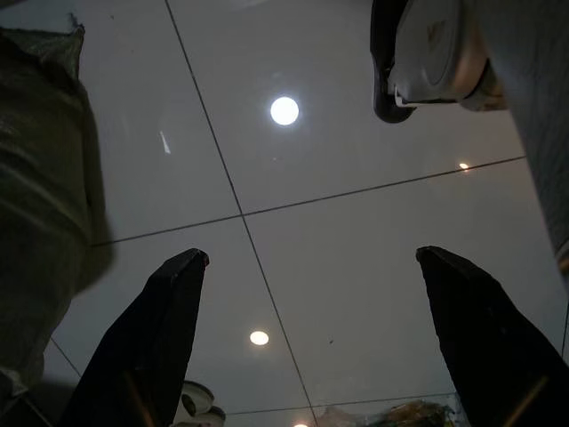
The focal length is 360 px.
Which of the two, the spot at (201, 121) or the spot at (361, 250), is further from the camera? spot at (361, 250)
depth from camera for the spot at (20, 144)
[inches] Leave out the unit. 19.9
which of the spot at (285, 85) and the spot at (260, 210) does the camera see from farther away spot at (260, 210)
